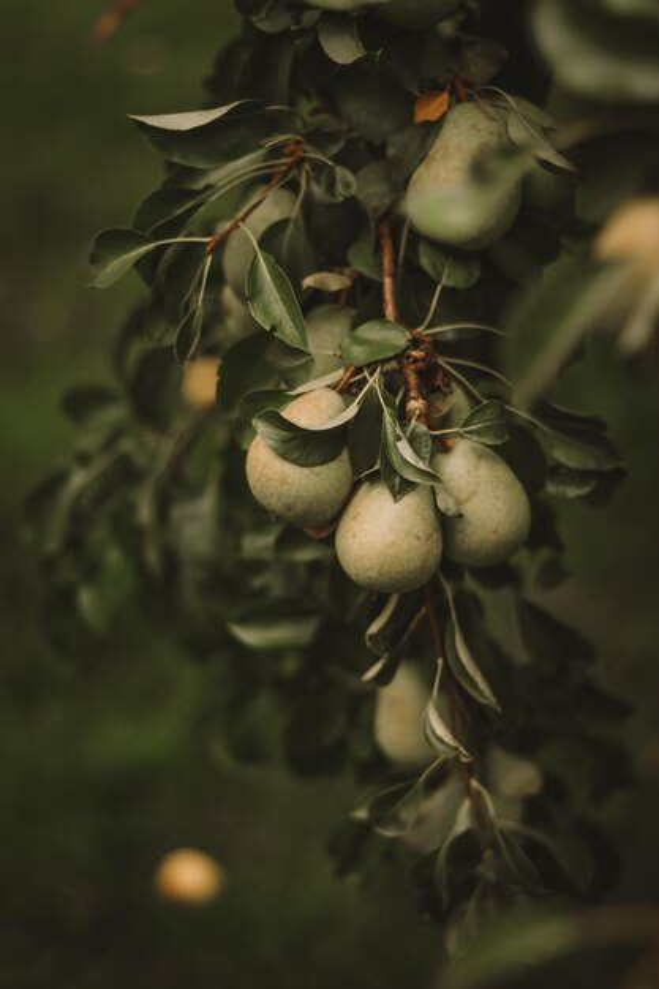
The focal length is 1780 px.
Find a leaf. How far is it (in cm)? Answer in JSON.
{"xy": [275, 300], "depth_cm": 101.0}
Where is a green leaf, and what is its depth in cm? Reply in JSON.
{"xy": [212, 131], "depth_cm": 105.5}
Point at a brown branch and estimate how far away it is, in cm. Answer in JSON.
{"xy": [255, 206], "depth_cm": 105.4}
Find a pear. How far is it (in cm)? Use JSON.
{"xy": [455, 184], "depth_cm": 100.6}
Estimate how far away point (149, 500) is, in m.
1.323
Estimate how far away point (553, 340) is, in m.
0.826
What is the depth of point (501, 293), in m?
1.122
